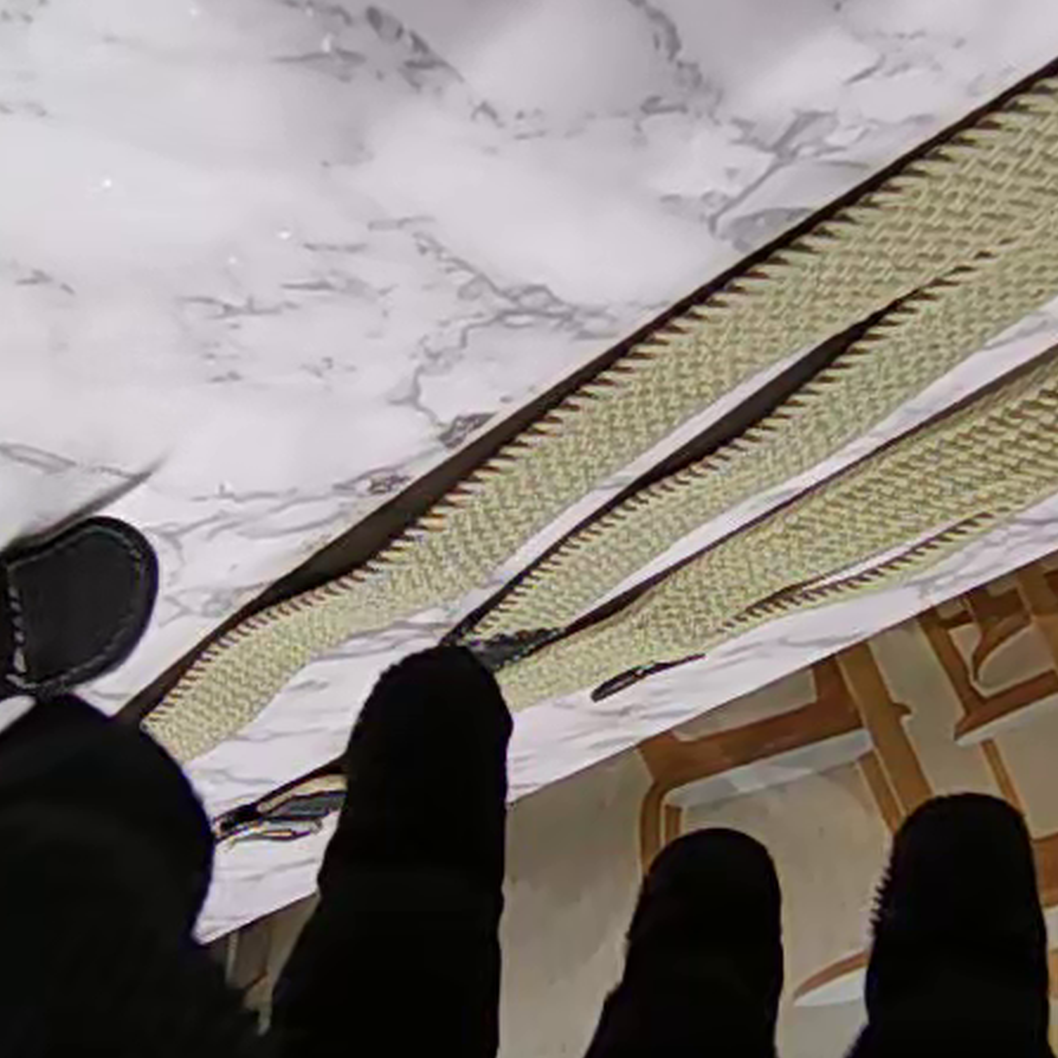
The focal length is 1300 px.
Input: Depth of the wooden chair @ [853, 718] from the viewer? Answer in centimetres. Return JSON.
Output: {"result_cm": 66.5}
